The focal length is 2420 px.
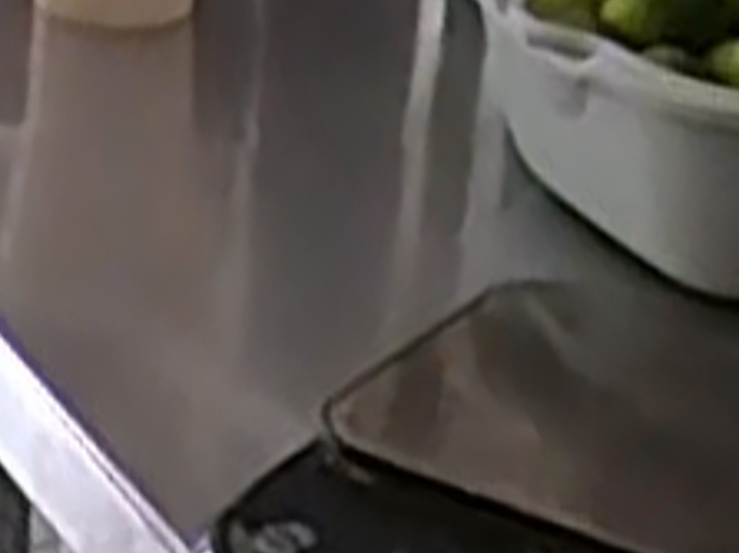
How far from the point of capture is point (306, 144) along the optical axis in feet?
5.017

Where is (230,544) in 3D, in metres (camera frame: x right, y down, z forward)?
(-0.036, 0.069, 0.619)

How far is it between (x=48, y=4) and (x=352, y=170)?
0.551 m

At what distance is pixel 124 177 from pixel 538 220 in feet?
1.053

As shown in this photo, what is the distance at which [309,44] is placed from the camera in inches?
57.19

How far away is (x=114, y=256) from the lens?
3.721ft

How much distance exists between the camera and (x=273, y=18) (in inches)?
55.62

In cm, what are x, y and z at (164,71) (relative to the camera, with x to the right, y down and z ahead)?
(-8.9, -8.9, 104.3)

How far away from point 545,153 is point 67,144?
0.292m

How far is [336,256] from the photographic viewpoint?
162.6cm

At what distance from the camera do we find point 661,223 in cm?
78.5

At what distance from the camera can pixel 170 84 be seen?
106.0cm

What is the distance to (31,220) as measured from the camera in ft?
3.453

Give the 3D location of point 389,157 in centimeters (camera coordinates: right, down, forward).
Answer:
(1.3, -7.6, 154.9)

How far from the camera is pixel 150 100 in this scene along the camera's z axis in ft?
3.506

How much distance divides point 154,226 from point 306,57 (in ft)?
1.124
